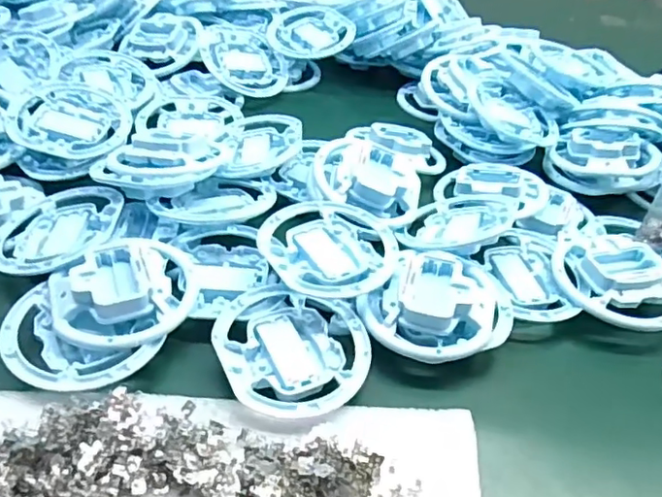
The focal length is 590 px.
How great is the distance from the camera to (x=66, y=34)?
73.4 cm

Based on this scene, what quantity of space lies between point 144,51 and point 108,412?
48.7cm

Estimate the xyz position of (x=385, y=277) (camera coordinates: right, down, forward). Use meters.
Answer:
(0.040, 0.021, 0.433)

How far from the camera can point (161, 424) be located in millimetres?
352

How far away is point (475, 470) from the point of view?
14.10 inches

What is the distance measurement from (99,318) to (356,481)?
0.20 meters

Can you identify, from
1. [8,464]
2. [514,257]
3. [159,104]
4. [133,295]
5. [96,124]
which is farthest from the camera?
[159,104]

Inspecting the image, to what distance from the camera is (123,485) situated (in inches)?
12.65

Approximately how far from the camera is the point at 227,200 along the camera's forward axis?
0.51 m

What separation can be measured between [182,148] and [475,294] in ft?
0.88

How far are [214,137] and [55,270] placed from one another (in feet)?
0.74

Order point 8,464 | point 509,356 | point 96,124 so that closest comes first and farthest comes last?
1. point 8,464
2. point 509,356
3. point 96,124

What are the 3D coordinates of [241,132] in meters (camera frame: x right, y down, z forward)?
(-0.091, -0.118, 0.597)

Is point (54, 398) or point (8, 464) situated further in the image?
point (54, 398)

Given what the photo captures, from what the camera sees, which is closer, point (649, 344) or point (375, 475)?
point (375, 475)

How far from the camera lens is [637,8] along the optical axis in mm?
1093

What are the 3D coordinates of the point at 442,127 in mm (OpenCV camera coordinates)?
(121, -131, 639)

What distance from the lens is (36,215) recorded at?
49.2 cm

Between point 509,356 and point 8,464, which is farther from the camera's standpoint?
point 509,356

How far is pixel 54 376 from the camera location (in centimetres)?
37.0

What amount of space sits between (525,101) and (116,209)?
44.4cm

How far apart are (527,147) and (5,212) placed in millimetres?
493

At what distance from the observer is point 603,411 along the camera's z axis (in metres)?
0.42
